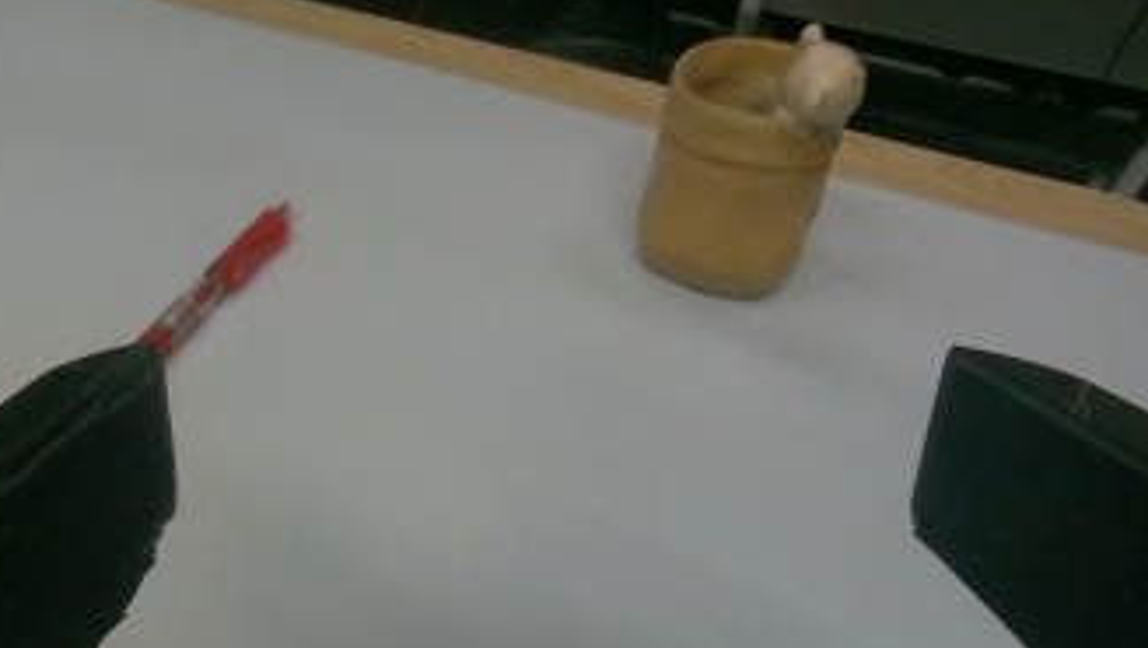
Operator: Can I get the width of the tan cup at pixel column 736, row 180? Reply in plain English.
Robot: Edge to edge, the tan cup at pixel column 736, row 180 spans 6.1 cm.
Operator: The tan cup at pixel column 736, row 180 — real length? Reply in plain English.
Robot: Judging from the image, the tan cup at pixel column 736, row 180 is about 11.0 cm long.
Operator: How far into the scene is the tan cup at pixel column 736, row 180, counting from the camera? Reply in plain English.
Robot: In this image, the depth of the tan cup at pixel column 736, row 180 is roughly 28.4 cm.
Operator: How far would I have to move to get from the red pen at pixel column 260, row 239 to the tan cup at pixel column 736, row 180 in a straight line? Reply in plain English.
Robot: Taking depth into account, the red pen at pixel column 260, row 239 and the tan cup at pixel column 736, row 180 are 19.5 cm apart.
